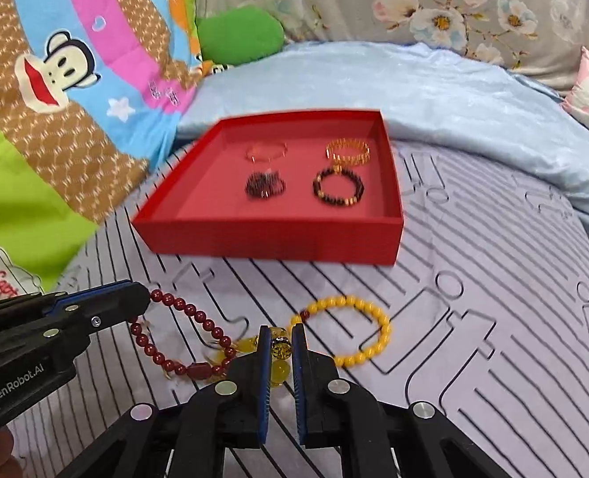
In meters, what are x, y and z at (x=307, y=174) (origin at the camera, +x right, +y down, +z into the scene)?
(0.016, -0.077, 0.325)

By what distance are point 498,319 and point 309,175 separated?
9.96 inches

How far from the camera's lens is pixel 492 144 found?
0.996 feet

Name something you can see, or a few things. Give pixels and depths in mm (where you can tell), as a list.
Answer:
- yellow bead bracelet (363, 337)
- dark red bead bracelet (193, 313)
- red tray (272, 242): 219 mm

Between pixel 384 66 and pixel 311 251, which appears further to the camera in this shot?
pixel 384 66

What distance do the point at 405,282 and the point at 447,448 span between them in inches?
6.46

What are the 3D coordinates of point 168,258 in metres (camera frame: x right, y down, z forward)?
(-0.129, 0.018, 0.260)

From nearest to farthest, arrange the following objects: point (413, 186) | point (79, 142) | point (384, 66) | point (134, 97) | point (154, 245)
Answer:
point (154, 245) < point (413, 186) < point (79, 142) < point (134, 97) < point (384, 66)

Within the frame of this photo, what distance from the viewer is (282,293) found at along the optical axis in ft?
0.699

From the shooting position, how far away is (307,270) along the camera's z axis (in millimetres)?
225

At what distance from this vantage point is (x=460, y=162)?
31.4 cm

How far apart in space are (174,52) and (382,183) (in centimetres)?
70.8

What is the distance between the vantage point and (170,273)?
245 millimetres

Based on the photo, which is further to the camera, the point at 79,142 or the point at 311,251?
the point at 79,142

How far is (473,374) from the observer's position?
5.61 inches

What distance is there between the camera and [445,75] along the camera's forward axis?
22.49 inches

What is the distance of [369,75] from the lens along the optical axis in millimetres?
538

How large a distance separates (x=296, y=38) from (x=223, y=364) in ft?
3.943
